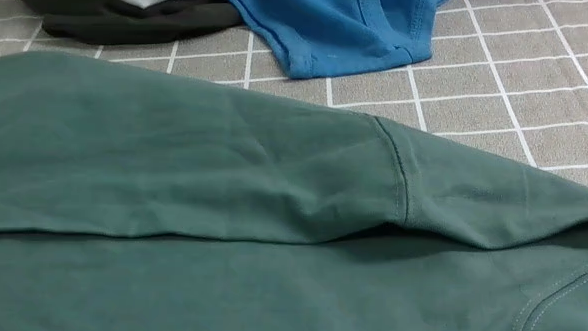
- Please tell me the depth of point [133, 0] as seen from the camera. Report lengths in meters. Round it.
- 0.59 meters
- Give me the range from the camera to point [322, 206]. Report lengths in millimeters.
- 398 millimeters
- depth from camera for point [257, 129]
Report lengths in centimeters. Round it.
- 45 centimeters
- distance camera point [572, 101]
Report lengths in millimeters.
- 482 millimeters
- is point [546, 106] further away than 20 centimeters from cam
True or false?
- True
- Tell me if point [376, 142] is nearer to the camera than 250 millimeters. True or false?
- False
